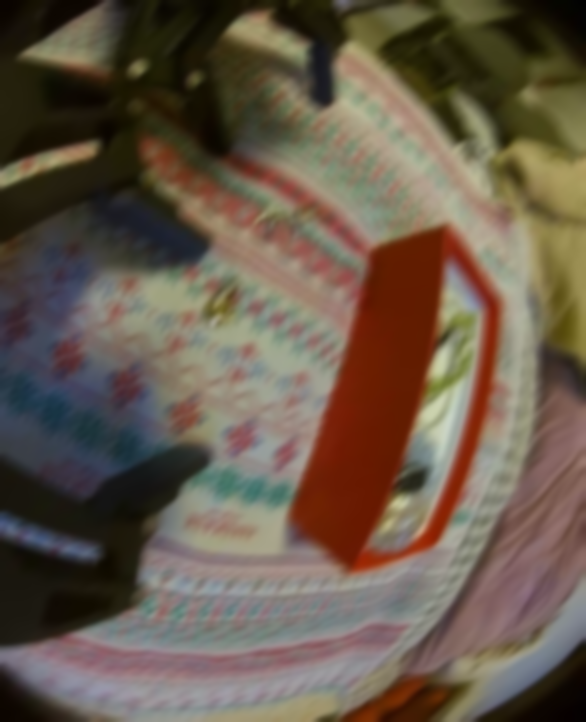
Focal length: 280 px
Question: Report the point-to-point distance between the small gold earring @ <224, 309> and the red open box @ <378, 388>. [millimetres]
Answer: 80

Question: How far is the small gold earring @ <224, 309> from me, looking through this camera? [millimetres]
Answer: 118

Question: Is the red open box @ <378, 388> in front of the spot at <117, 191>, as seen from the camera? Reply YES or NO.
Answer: NO

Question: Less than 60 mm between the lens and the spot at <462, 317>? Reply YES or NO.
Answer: NO

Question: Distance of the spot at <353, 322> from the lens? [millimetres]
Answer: 155

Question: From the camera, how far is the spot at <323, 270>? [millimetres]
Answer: 139

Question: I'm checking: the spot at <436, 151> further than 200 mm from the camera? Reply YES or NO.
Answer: YES

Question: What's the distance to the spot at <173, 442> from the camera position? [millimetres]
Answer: 110

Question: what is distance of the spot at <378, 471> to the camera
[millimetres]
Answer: 110

